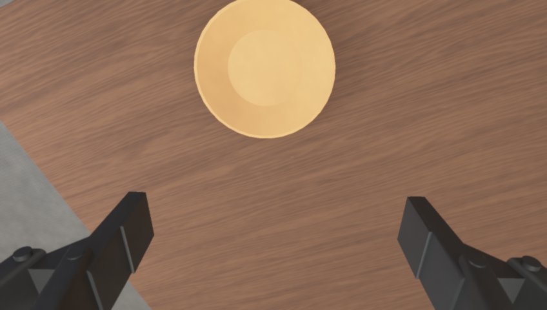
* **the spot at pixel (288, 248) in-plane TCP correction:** 0.02 m right, 0.26 m down
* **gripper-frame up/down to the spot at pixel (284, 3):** 0.07 m up
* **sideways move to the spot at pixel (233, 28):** 0.05 m left
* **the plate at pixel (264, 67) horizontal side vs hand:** left
